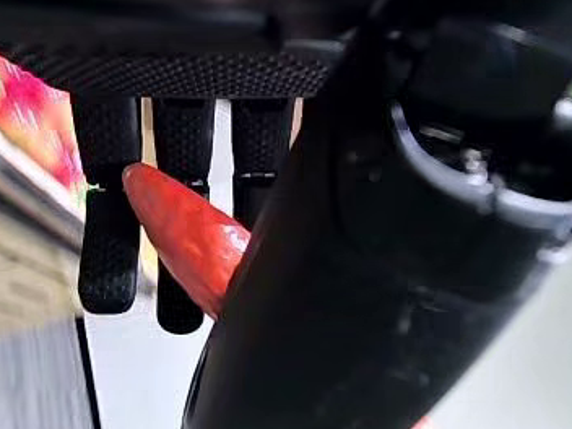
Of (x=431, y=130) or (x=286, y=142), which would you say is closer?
(x=431, y=130)

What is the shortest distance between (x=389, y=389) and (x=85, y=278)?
0.10 metres

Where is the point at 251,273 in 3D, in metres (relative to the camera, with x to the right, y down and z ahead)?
(-0.005, 0.008, 0.067)

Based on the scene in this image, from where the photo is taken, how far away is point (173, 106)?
13.1cm

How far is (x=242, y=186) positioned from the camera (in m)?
0.16

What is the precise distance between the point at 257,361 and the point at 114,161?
0.09 m

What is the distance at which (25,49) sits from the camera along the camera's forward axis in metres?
0.07

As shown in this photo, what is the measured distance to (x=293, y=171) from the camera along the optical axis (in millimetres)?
61

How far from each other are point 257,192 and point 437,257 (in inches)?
4.07

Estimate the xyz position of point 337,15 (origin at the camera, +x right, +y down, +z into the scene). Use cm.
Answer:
(0.5, -2.1, 5.4)

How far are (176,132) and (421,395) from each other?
0.10m

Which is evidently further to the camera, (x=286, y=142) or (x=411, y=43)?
(x=286, y=142)

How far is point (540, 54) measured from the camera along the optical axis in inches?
2.05

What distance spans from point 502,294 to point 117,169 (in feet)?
0.37

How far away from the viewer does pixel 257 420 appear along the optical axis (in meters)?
0.07

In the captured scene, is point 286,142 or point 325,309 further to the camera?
point 286,142

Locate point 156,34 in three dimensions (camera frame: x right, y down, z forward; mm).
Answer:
(-15, -21, 57)

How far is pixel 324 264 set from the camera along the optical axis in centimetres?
5.8

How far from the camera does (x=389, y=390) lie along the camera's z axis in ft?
0.21

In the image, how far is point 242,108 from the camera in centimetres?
13.7
